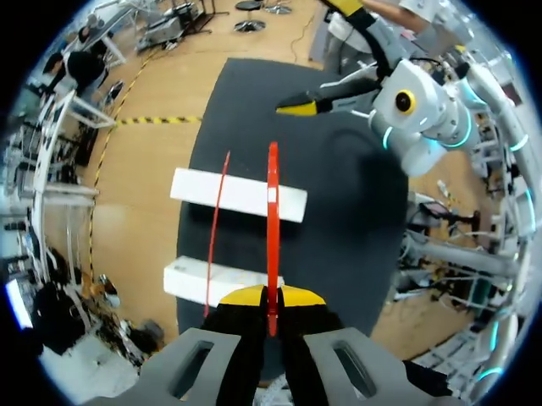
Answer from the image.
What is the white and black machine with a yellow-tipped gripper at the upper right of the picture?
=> A robot arm
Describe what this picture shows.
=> A wide-angle view from a gripper holding a thin red strip above a dark table with two white blocks and another red strip, with a second robot arm nearby and a cluttered workshop around it.
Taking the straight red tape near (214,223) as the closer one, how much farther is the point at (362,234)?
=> 14.1 cm.
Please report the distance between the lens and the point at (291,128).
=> 46.4 cm.
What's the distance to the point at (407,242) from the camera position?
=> 100.4 cm.
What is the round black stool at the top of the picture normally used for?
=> It is normally used for sitting on.
